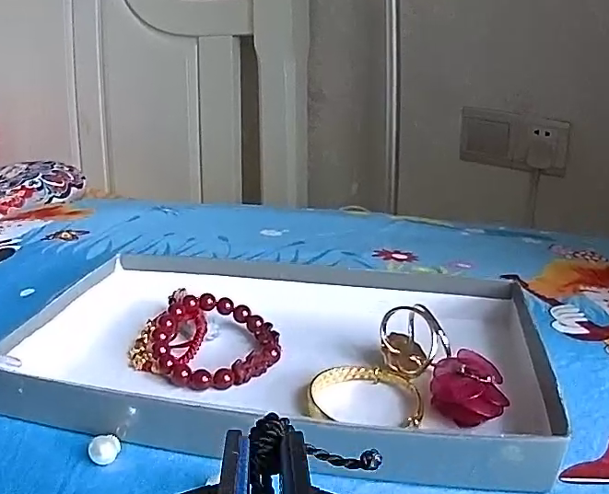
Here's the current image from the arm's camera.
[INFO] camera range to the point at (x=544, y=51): 794 mm
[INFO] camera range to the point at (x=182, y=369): 294 mm
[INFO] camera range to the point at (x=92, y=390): 244 mm
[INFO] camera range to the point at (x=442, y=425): 266 mm
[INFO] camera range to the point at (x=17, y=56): 1169 mm
